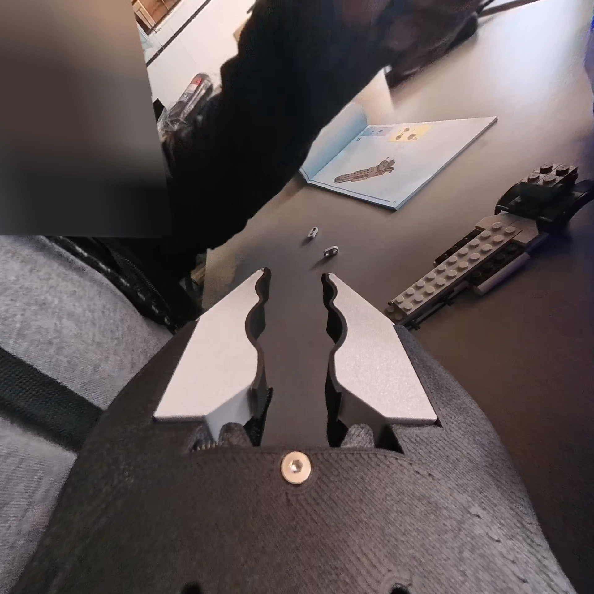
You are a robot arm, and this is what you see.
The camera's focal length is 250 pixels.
**Question:** What is the depth value of the point at (235,45)? Report lengths in cm.
**Answer:** 485.1 cm

**Question:** What depth does the camera see the point at (205,329) at? Report lengths in cm.
**Answer:** 9.1 cm

**Question:** What depth does the camera see the point at (550,108) at? Report lengths in cm.
**Answer:** 20.5 cm

**Question:** How far is the point at (270,259) from where the picture was taken? Report lengths in cm.
**Answer:** 32.5 cm

**Question:** Given 24 cm, is the point at (521,412) nearer the camera than that? Reply YES or NO.
**Answer:** YES

**Question:** The point at (118,558) is how far from the camera? Report lengths in cm.
**Answer:** 3.9 cm

